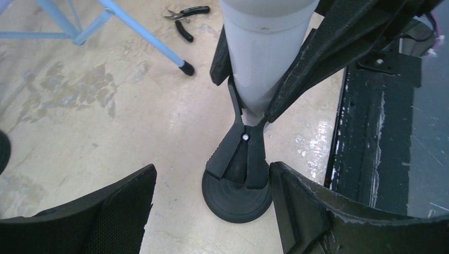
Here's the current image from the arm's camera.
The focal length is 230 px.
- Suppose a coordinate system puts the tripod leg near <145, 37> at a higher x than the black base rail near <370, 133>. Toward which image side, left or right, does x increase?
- left
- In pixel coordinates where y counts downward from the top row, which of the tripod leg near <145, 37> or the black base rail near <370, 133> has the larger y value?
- the black base rail
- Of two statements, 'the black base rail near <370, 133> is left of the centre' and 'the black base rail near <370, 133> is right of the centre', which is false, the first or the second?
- the first
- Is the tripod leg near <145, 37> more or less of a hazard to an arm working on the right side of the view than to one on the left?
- less
